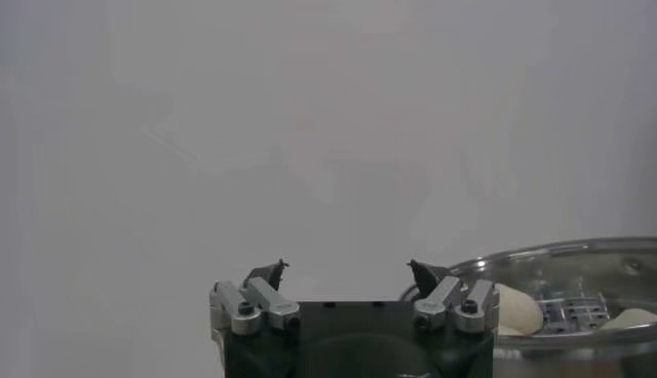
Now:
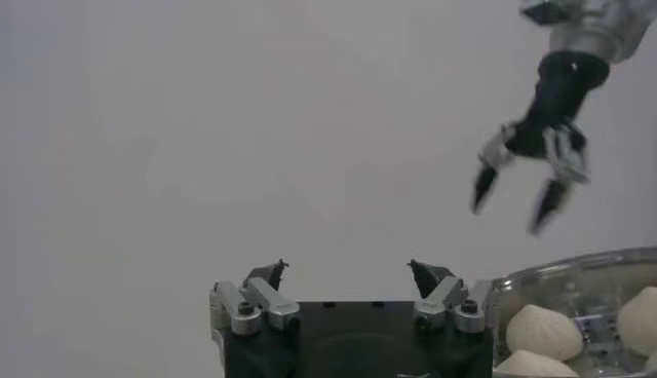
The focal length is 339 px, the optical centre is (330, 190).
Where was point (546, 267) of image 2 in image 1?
[518, 252]
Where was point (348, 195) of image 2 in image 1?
[336, 171]
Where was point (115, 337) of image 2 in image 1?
[93, 290]
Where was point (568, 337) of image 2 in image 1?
[531, 315]
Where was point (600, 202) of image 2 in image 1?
[574, 201]
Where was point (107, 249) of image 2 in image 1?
[90, 202]
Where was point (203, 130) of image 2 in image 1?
[197, 93]
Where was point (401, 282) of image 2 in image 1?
[380, 260]
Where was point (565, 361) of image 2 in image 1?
[526, 333]
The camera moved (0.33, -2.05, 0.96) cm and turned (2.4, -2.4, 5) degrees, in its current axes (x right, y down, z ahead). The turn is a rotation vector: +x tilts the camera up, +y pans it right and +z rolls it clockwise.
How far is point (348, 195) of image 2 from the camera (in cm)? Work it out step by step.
In image 1: (336, 171)
Lens distortion: small
Without the rotation = (336, 171) rotated by (-2.4, 2.4, -5) degrees = (349, 184)
Disparity in y = 184 - 195 = -11 px
Pixels from centre = 184 - 190 = -6 px
Depth = (focal length * move down - pixels from centre * move ahead) / disparity = (339 * (-2.05) - (-6) * 0.96) / (-11) = (-694.95 - (-5.76)) / (-11) = -689.19 / (-11) = 62.7 cm
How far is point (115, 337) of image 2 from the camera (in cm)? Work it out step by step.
In image 1: (93, 290)
Lens distortion: small
Without the rotation = (93, 290) rotated by (-2.4, 2.4, -5) degrees = (120, 322)
Disparity in y = 322 - 337 = -15 px
Pixels from centre = 322 - 190 = 132 px
Depth = (focal length * move down - pixels from centre * move ahead) / disparity = (339 * (-2.05) - 132 * 0.96) / (-15) = (-694.95 - 126.72) / (-15) = -821.67 / (-15) = 54.8 cm
